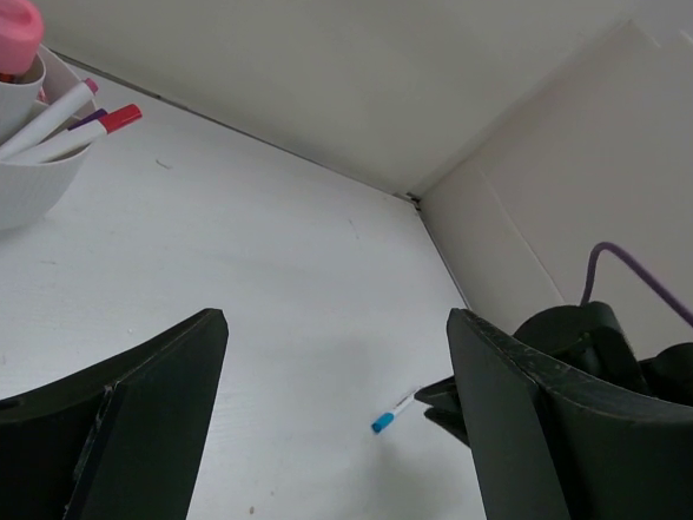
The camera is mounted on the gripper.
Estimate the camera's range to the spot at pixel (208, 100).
~65.8 cm
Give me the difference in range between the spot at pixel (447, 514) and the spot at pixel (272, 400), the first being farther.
~6.8 cm
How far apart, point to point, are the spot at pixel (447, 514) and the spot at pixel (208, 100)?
~61.5 cm
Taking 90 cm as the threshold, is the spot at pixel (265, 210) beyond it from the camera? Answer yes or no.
no
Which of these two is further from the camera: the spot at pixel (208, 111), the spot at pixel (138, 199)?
the spot at pixel (208, 111)
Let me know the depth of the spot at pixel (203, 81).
~63.1 cm
